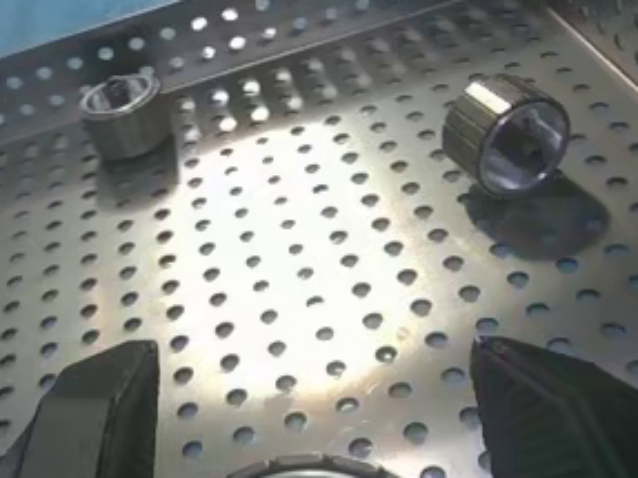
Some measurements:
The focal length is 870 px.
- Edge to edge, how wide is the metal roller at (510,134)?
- 3.9 centimeters
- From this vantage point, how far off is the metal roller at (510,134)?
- 27.5 centimeters
